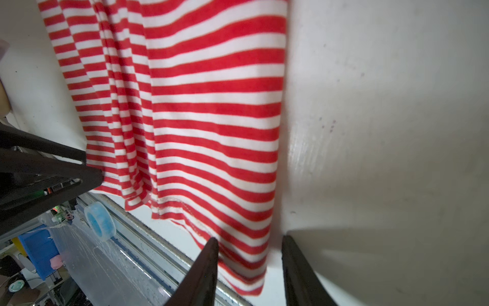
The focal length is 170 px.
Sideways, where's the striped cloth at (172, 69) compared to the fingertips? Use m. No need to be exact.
Should be 0.04 m left.
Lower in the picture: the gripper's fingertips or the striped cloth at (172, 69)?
The gripper's fingertips are lower in the picture.
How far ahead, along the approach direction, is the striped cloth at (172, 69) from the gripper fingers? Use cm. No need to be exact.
3 cm.
